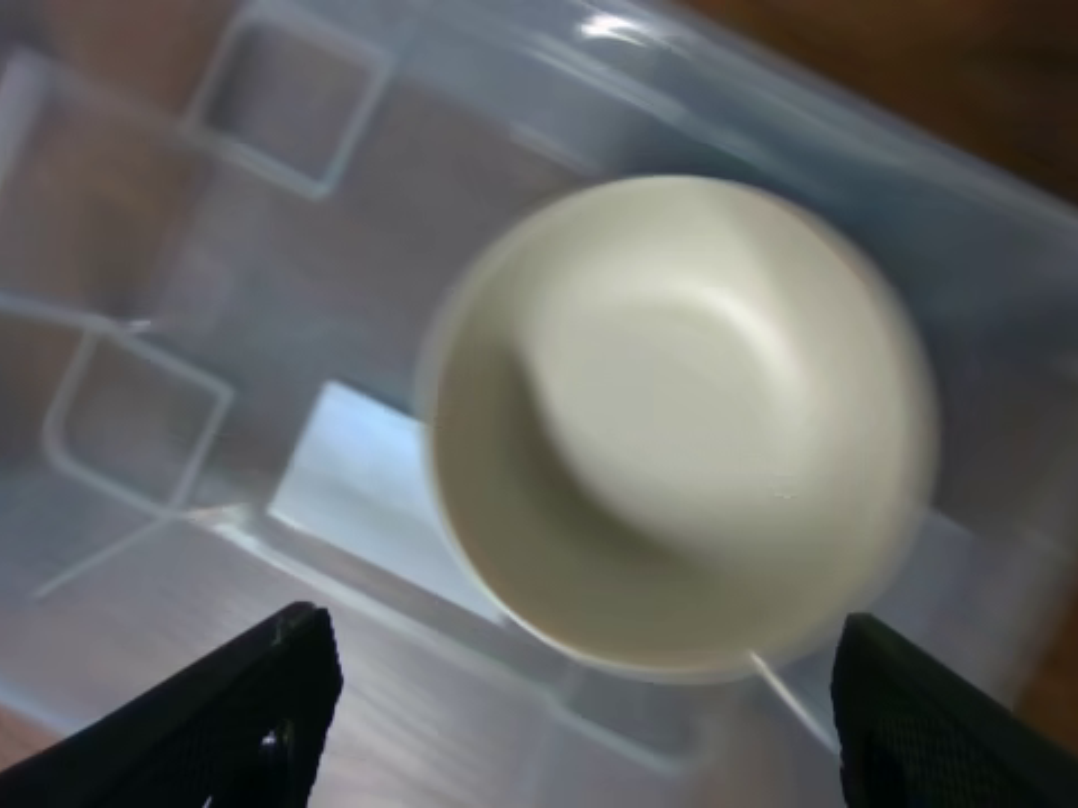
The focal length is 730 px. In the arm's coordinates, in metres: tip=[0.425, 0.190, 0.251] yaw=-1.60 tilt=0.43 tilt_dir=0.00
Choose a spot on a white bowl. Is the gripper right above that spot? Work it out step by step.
White bowl: at (674, 400)
Where the gripper would land: (584, 482)
Gap right in the image ≈ 0.039 m
Gap up in the image ≈ 0.036 m
Image right, in the arm's axes = (cos(yaw), sin(yaw)) = (cos(-1.60), sin(-1.60)) = (-0.029, -1.000)
Image up, in the arm's axes = (-sin(yaw), cos(yaw)) = (1.000, -0.029)
Move = gap right * image right + gap up * image up = 0.039 * (-0.029, -1.000) + 0.036 * (1.000, -0.029) = (0.035, -0.040) m
Target = tip + move = (0.425, 0.190) + (0.035, -0.040) = (0.460, 0.150) m
Distance to move = sqrt(0.035^2 + (-0.040)^2) = 0.053 m
Lined up (within 0.02 m)? 0.053 >= 0.02, so no
